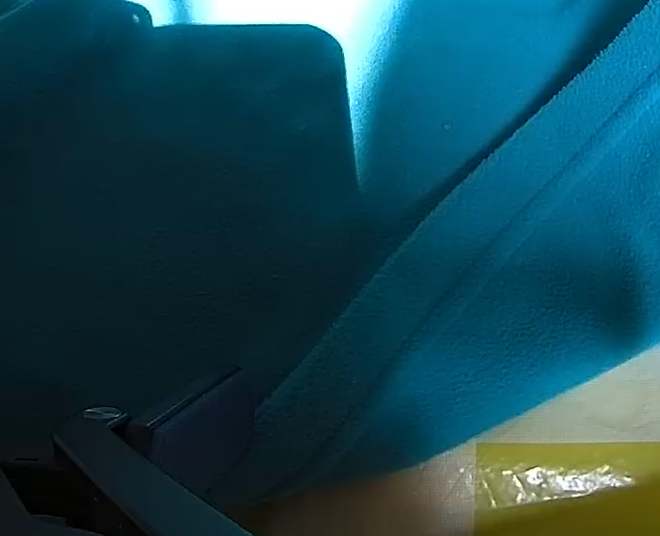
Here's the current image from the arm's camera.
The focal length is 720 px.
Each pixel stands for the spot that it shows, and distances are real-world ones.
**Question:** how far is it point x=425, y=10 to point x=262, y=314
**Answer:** About 119 millimetres, straight-line.

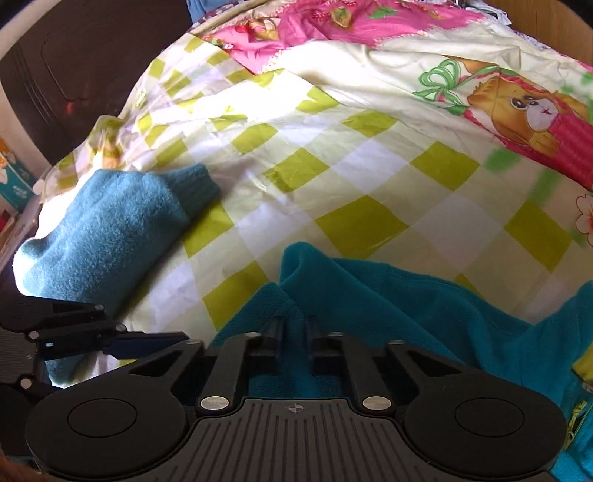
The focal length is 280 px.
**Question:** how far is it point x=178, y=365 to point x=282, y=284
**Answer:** About 93 millimetres, straight-line.

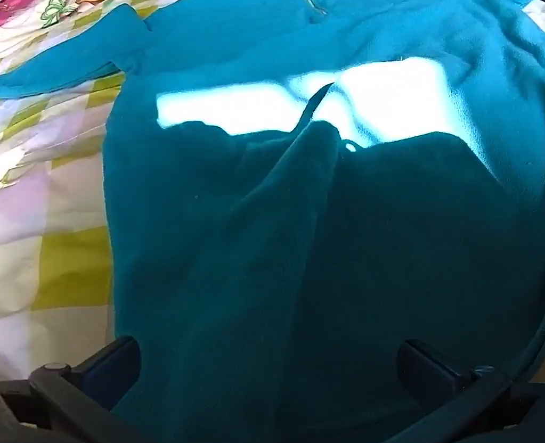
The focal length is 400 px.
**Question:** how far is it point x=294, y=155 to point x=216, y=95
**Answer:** About 117 millimetres, straight-line.

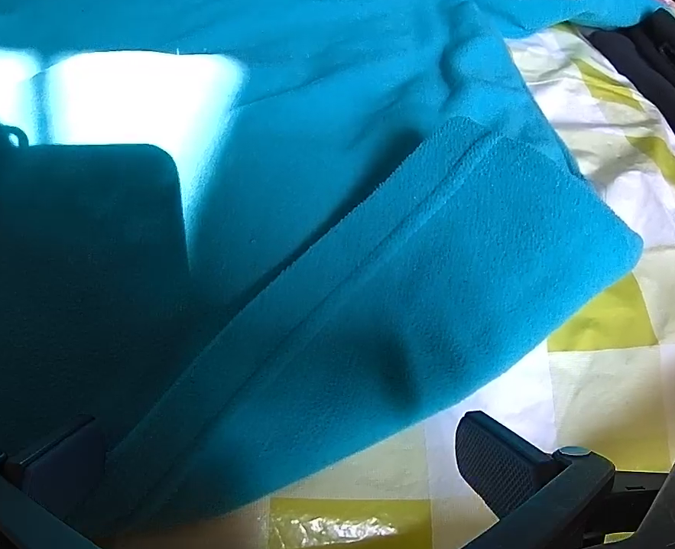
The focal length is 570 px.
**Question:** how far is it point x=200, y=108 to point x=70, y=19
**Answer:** About 151 millimetres, straight-line.

